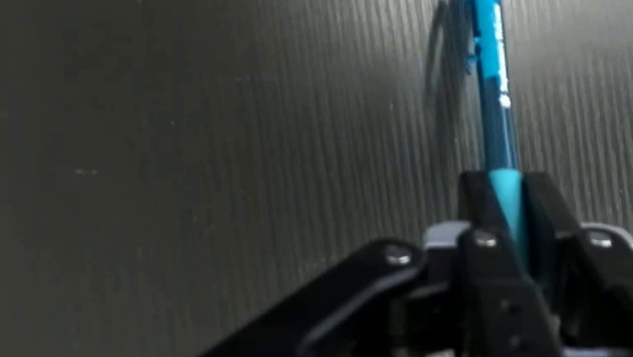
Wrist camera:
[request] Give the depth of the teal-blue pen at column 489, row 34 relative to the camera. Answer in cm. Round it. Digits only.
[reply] 18
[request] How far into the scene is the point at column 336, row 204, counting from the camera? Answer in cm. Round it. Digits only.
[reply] 23
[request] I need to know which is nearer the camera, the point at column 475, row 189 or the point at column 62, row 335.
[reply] point at column 475, row 189
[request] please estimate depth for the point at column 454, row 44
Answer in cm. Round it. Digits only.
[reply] 22
